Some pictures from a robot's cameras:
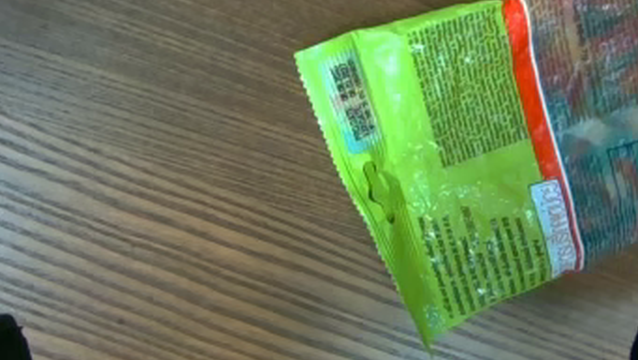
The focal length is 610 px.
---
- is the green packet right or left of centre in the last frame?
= right
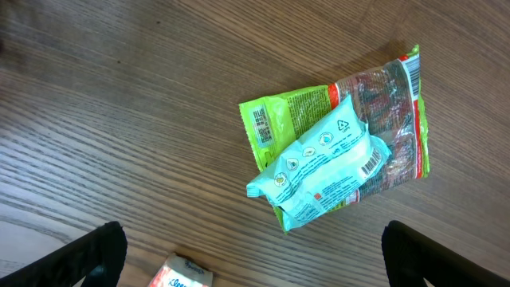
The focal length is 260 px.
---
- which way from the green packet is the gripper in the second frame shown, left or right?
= left
